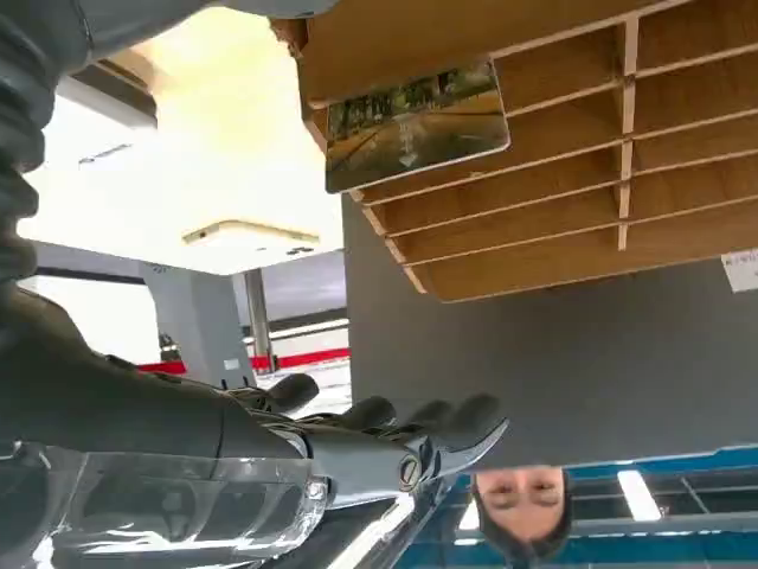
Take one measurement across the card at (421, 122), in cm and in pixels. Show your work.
True span ≈ 5.0 cm
Edges: (327, 148), (501, 102)
Apparent span = √((501 − 327)² + (148 − 102)²) = 180 px
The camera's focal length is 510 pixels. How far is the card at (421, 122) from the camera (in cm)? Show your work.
Depth = focal length × true span ÷ apparent span = 510 × 5.0 ÷ 180 = 14.2 cm
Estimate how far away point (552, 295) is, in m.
0.339
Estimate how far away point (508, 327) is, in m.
0.341
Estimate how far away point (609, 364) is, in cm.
31.6
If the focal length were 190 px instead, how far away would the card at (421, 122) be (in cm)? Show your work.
Depth = focal length × true span ÷ apparent span = 190 × 5.0 ÷ 180 = 5.3 cm
